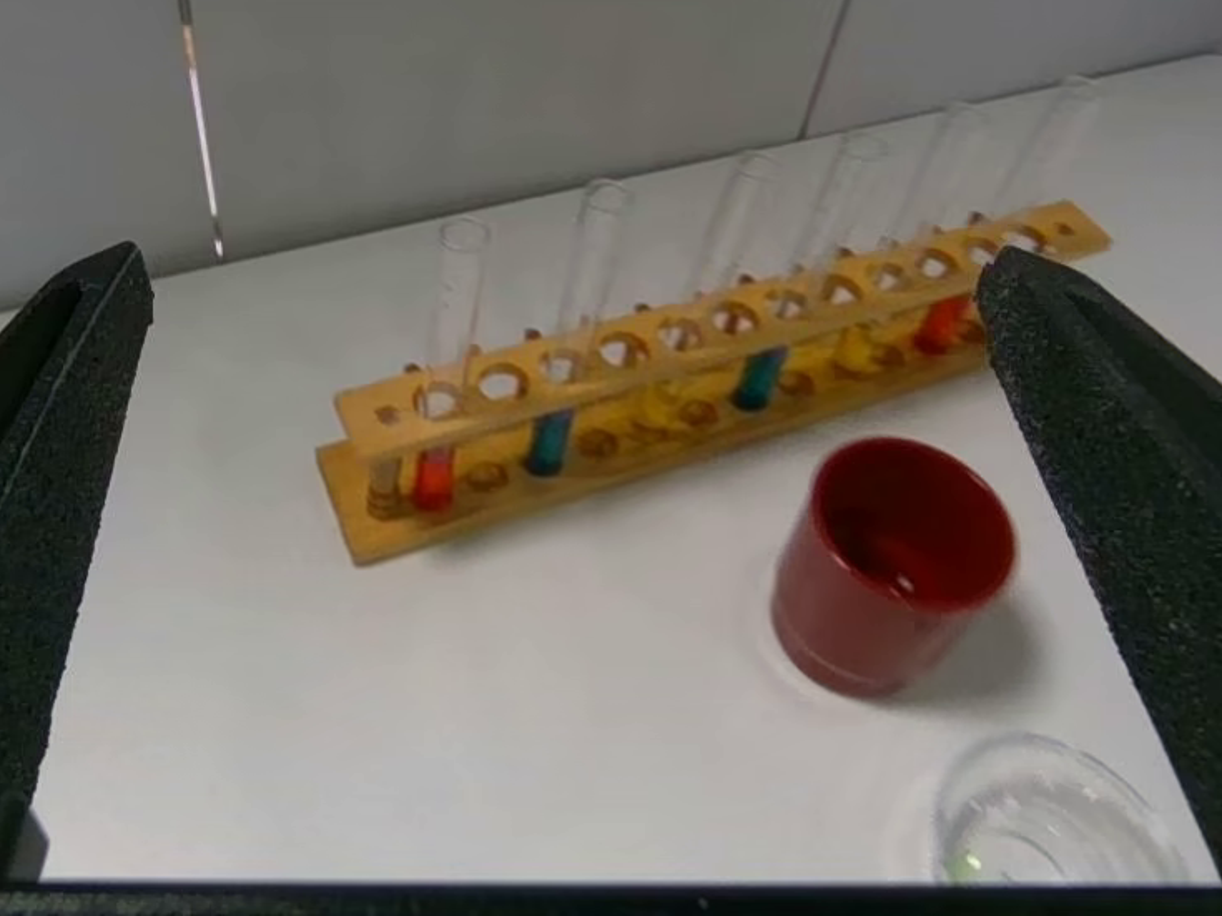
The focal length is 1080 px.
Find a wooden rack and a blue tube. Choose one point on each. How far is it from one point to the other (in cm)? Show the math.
Wooden rack: pixel (647, 394), depth ≈ 52.4 cm
Blue tube: pixel (758, 378), depth ≈ 54.5 cm
Difference across the image ≈ 6.0 cm
Depth difference = 54.5 - 52.4 = 2.1 cm
Distance = sqrt(difference across the image^2 + depth difference^2) = sqrt(6.0^2 + 2.1^2) = 6.4 cm
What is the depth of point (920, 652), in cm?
43.2
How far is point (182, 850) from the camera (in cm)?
41.4
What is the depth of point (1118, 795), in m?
0.44
